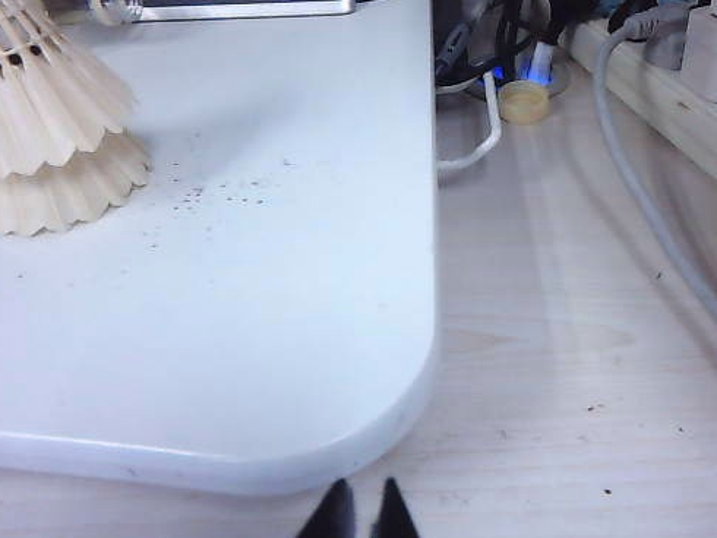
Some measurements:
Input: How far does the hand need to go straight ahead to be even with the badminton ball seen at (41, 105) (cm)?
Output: 15.8
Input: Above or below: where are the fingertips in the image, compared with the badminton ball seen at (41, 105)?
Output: below
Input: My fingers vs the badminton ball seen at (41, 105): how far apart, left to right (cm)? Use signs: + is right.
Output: -13.2
